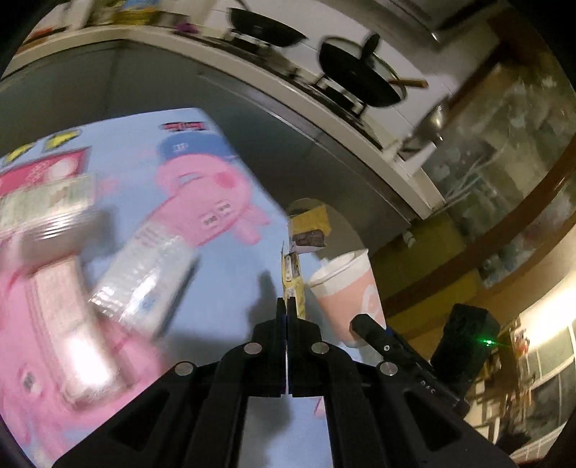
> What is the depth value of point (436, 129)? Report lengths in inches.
18.8in
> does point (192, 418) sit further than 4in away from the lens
no
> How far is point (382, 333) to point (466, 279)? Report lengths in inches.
15.3in
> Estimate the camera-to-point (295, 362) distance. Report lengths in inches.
2.9in
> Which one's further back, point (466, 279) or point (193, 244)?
point (466, 279)
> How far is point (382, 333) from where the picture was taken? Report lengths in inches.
6.6in
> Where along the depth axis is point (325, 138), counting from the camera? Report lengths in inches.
19.5in
